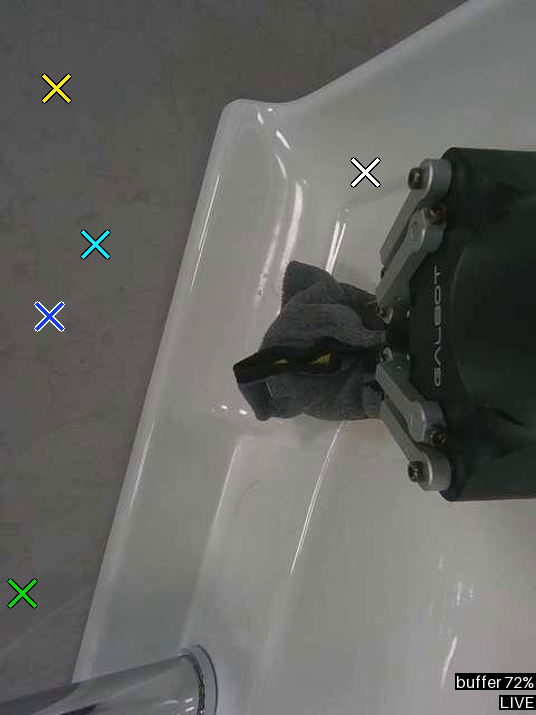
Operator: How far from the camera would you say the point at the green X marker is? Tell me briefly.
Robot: It's about 29.6 centimeters away.
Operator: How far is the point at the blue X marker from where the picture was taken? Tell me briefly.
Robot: About 28.0 centimeters from the camera.
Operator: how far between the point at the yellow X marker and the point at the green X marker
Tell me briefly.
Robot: About 32.9 centimeters apart.
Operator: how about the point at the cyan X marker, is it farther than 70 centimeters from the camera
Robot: No.
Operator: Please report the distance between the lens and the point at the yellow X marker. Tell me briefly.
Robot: The camera is 26.4 centimeters from the point at the yellow X marker.
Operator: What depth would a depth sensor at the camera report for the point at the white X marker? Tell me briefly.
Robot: Maybe 26.4 centimeters.
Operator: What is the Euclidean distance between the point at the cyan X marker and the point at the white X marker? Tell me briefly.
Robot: 18.0 centimeters
